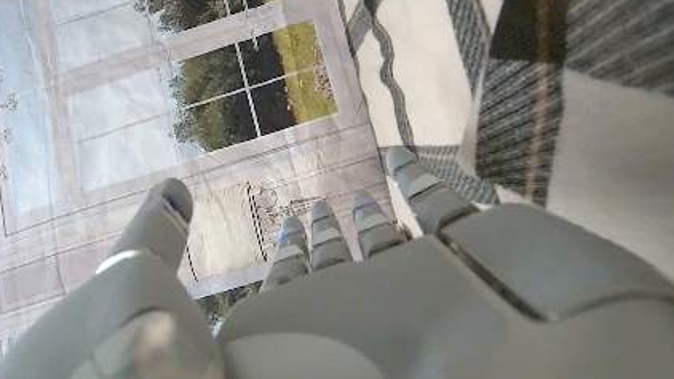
Operator: How far does the camera sit from the scarf at (575, 27) (mm)? Digits only.
Robot: 126
Operator: Determine whether pixel (404, 19) is located at a distance greater than 150 mm from the camera. (yes/no)
Robot: Yes
Operator: What's the depth of pixel (79, 173) in this frame (mm)? Digits only.
Robot: 499
Operator: Under 1000 mm from the camera, pixel (264, 50)? (yes/no)
Robot: Yes
Operator: Please verify whether the lens is less than 400 mm from pixel (218, 135). (yes/no)
Robot: No
Operator: How far is pixel (328, 77) from where the picture was taken (mm)? Digits only.
Robot: 548
